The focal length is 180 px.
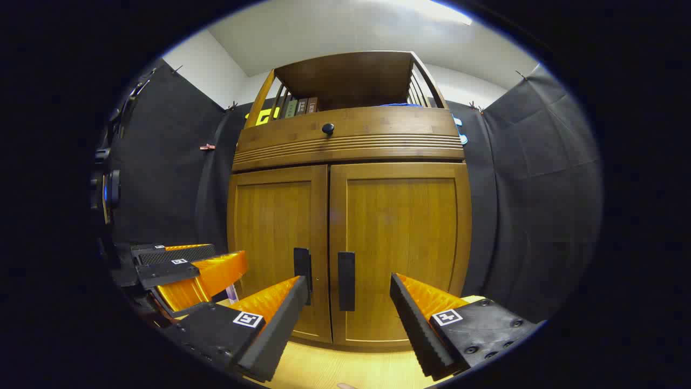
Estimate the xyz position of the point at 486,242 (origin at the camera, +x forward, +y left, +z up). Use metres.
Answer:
(0.755, -0.841, -0.300)

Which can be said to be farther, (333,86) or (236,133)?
(236,133)

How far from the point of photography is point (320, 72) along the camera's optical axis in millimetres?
544

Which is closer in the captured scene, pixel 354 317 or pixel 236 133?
pixel 354 317

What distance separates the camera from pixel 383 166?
0.316 m

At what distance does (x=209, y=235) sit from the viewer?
2.411 ft

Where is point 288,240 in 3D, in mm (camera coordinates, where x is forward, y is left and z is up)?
(337, 121, -98)

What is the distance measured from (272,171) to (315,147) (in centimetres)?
11.4

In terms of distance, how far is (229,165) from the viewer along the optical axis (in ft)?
2.705

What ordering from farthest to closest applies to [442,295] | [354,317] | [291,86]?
[291,86], [354,317], [442,295]

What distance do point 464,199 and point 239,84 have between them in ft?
6.160

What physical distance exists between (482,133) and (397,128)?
3.322ft

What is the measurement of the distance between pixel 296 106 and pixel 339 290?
0.777 m

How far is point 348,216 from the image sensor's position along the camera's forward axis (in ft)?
1.048

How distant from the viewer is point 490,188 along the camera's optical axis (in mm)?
783

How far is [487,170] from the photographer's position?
796mm

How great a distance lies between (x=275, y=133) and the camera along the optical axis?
0.378m

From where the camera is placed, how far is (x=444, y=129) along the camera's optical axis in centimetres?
30.3

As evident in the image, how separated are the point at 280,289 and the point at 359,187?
0.807ft

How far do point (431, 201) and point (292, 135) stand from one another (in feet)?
1.121

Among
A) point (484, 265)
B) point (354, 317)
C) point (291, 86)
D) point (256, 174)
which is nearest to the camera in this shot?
point (354, 317)

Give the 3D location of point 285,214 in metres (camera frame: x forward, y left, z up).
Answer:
(0.344, 0.127, -0.036)

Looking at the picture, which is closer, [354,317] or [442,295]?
[442,295]
